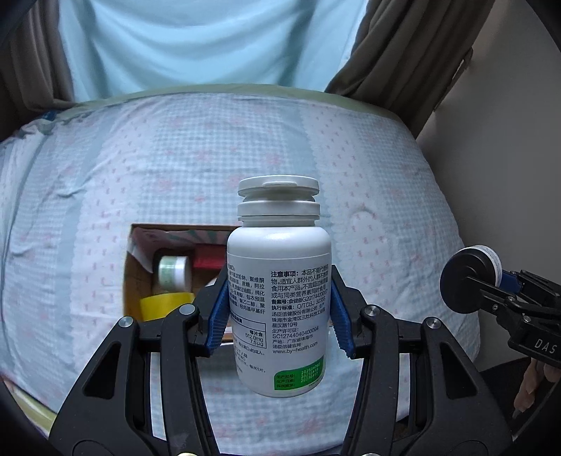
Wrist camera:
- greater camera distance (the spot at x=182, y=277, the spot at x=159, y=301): The spot at x=182, y=277.
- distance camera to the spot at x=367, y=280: 42.3 cm.
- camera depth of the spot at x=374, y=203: 51.2 cm.
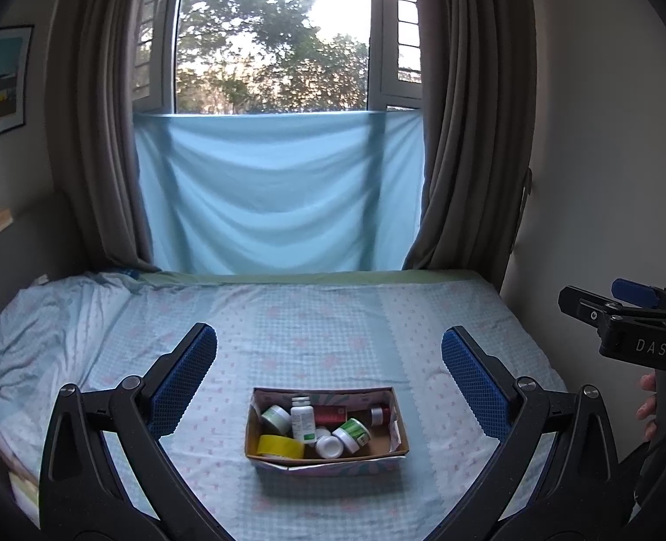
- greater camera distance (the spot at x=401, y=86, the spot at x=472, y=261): The spot at x=472, y=261.
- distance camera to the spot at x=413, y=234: 122.8 cm.
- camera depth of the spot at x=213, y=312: 83.3 cm.
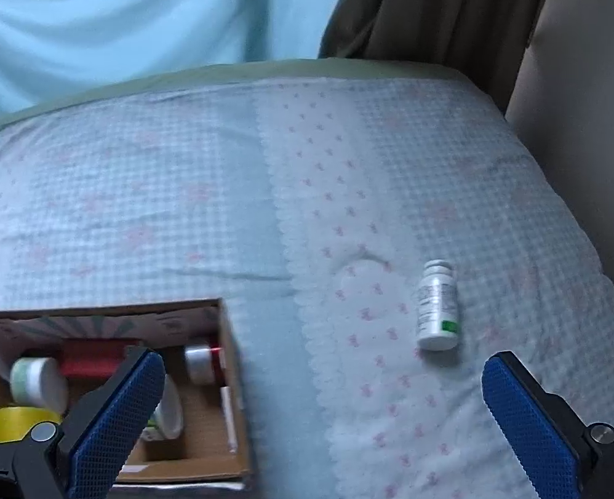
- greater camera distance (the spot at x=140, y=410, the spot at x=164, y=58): The spot at x=164, y=58.
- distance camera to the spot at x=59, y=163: 54.8 cm.
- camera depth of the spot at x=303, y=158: 56.8 cm.
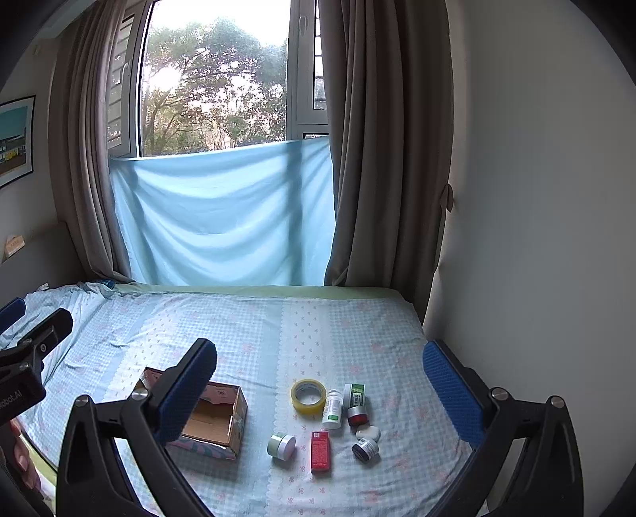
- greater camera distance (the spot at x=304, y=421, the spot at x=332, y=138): The spot at x=332, y=138.
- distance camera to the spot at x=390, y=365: 69.2 cm.
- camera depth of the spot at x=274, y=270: 125.8 cm.
